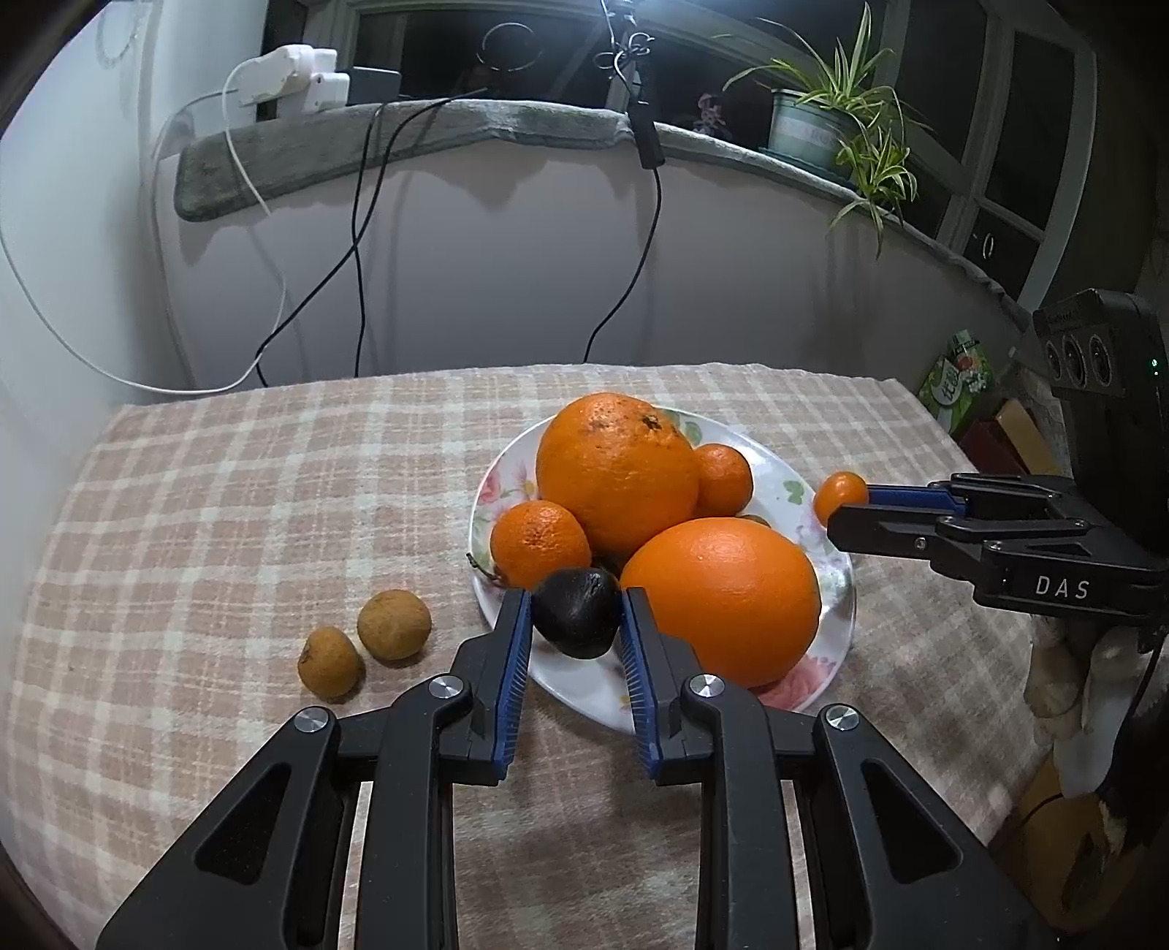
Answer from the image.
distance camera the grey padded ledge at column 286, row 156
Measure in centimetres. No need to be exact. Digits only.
25

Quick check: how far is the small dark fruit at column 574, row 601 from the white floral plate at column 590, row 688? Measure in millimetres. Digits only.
49

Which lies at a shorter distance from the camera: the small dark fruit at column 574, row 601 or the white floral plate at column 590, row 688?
small dark fruit

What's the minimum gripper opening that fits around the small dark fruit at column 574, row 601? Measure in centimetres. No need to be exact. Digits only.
2

